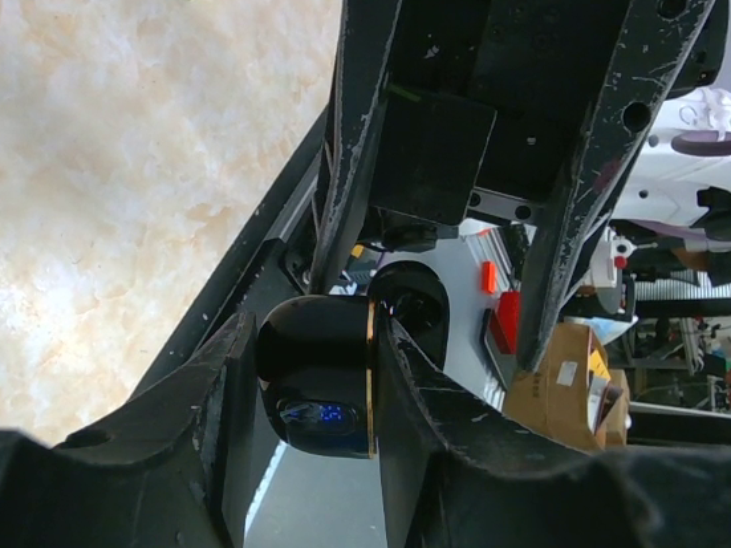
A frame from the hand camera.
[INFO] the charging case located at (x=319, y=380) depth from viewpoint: 133 millimeters
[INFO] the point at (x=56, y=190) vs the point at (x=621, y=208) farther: the point at (x=621, y=208)
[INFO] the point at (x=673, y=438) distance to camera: 3948 millimeters
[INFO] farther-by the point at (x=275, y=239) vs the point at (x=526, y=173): 315 millimeters
